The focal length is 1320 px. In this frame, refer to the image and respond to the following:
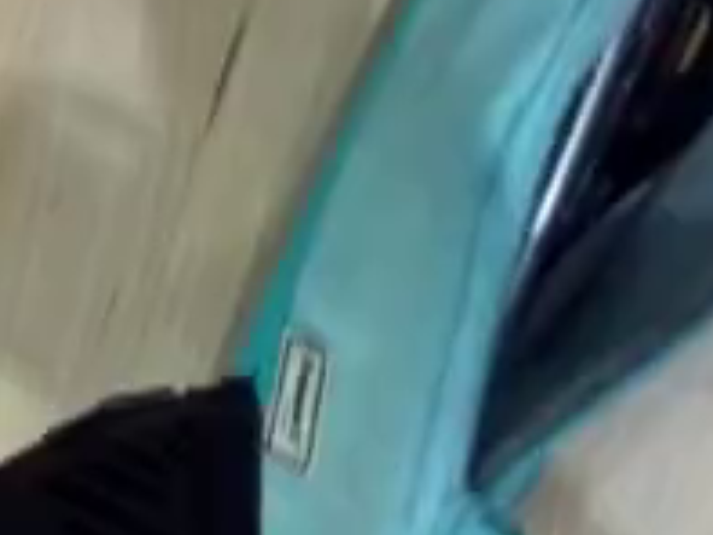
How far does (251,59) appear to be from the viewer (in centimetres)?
35.4

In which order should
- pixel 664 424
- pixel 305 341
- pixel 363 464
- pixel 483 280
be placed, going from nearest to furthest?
pixel 483 280 → pixel 363 464 → pixel 305 341 → pixel 664 424

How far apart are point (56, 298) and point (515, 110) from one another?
0.143 metres

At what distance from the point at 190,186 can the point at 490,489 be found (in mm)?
126

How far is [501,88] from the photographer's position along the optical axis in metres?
0.287

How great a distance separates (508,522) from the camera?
28.8 cm

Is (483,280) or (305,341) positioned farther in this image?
(305,341)

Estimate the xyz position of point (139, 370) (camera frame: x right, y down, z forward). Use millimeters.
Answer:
(-60, 29, 362)

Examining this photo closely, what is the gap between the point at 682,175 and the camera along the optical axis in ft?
1.031

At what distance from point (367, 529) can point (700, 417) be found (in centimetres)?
13.3

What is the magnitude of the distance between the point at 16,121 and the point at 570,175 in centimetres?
14.5

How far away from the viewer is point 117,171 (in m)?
0.353

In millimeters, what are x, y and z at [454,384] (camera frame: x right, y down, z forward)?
(20, 25, 277)

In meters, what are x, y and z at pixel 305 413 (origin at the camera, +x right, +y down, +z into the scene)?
(-0.013, 0.037, 0.326)

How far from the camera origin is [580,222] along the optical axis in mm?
325

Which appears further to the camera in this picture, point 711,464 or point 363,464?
point 711,464

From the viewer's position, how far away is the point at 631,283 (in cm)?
30.9

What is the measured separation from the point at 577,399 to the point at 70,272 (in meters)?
0.147

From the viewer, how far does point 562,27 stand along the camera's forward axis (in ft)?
0.930

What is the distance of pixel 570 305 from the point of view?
31.8 cm

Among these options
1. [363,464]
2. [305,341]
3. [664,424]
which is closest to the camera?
[363,464]

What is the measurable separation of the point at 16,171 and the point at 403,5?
11.2 centimetres
